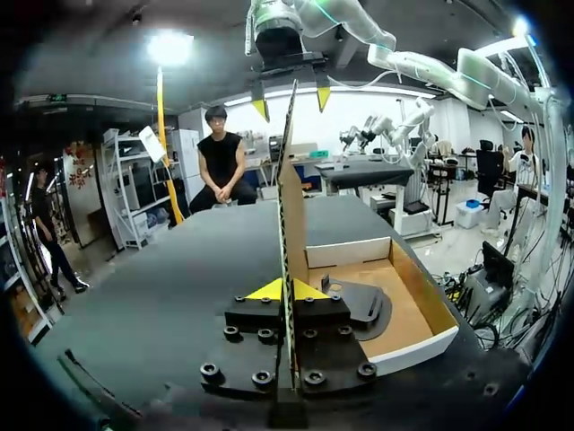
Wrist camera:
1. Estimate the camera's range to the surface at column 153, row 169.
303.4cm
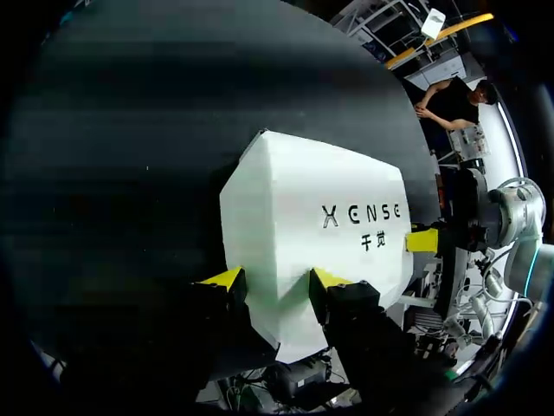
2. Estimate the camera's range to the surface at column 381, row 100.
31.3cm
